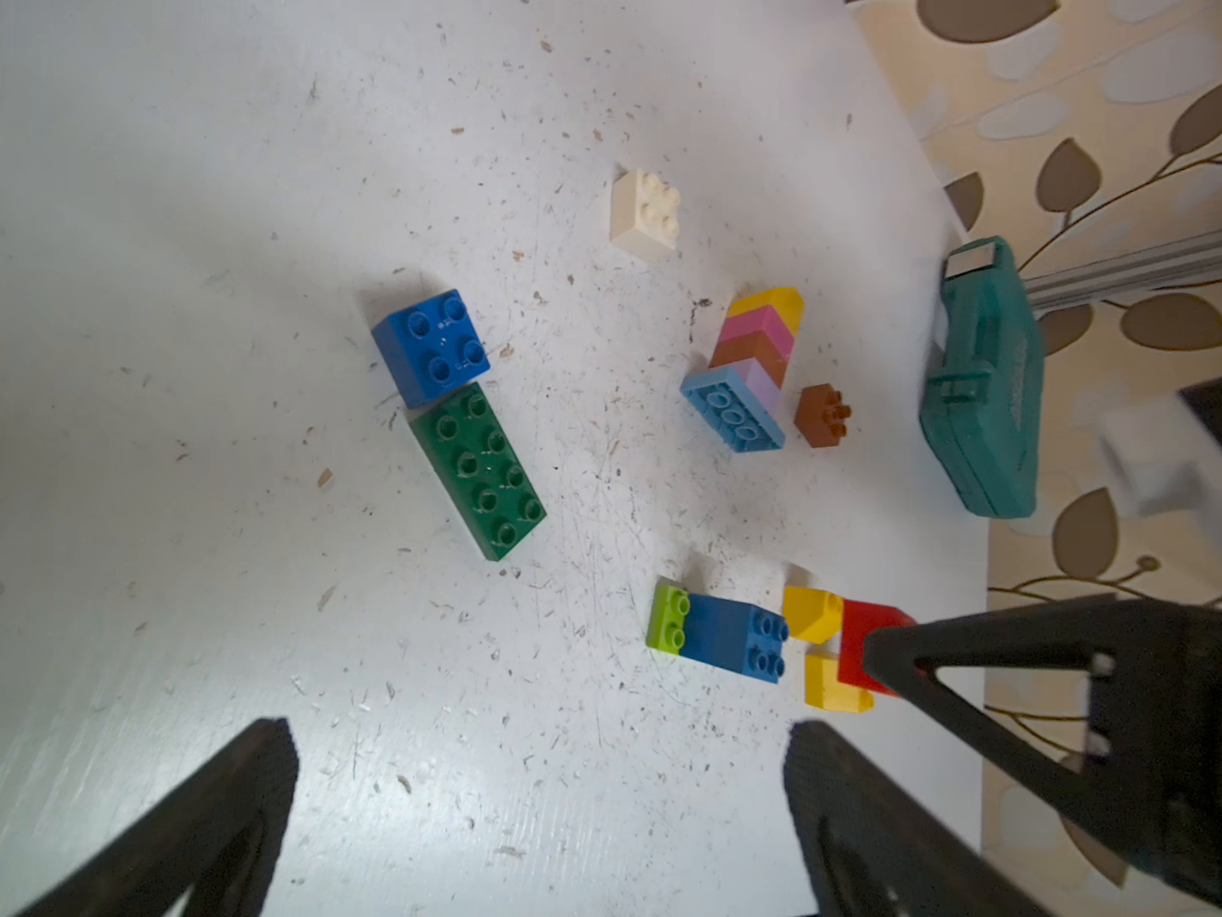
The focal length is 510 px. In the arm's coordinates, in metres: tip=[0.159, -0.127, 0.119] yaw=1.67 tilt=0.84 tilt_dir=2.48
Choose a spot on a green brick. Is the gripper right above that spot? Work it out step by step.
Green brick: at (459, 431)
Where the gripper would land: (349, 636)
Gap right in the image ≈ 0.034 m
Gap up in the image ≈ 0.071 m
Image right, in the arm's axes = (cos(yaw), sin(yaw)) = (cos(1.67), sin(1.67)) = (-0.099, 0.995)
Image up, in the arm's axes = (-sin(yaw), cos(yaw)) = (-0.995, -0.099)
Move = gap right · image right + gap up · image up = 0.034 · (-0.099, 0.995) + 0.071 · (-0.995, -0.099) = (-0.074, 0.027) m
Goal = tip + move = (0.159, -0.127) + (-0.074, 0.027) = (0.085, -0.100) m
Length of the move = √((-0.074)² + 0.027²) = 0.079 m
Lined up (within 0.02 m)? 0.079 ≥ 0.02, so no
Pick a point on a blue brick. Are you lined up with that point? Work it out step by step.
Blue brick: at (428, 341)
Where the gripper would land: (349, 636)
Gap right in the image ≈ 0.018 m
Gap up in the image ≈ 0.100 m
Image right, in the arm's axes = (cos(yaw), sin(yaw)) = (cos(1.67), sin(1.67)) = (-0.099, 0.995)
Image up, in the arm's axes = (-sin(yaw), cos(yaw)) = (-0.995, -0.099)
Move = gap right · image right + gap up · image up = 0.018 · (-0.099, 0.995) + 0.100 · (-0.995, -0.099) = (-0.101, 0.008) m
Goal = tip + move = (0.159, -0.127) + (-0.101, 0.008) = (0.058, -0.119) m
Length of the move = √((-0.101)² + 0.008²) = 0.101 m
Lined up (within 0.02 m)? 0.101 ≥ 0.02, so no
